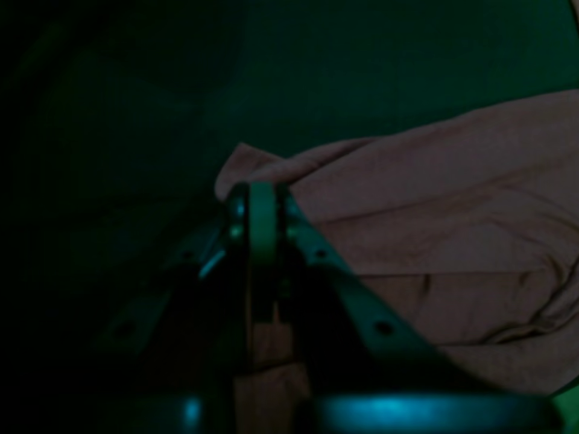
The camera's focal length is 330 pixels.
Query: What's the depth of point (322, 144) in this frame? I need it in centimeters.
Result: about 28 centimeters
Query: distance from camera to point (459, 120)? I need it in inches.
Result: about 13 inches
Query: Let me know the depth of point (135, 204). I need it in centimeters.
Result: about 23 centimeters
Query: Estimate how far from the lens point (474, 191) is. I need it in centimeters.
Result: about 34 centimeters
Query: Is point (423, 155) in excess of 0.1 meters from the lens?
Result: yes
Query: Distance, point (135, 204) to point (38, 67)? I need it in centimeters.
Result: about 12 centimeters
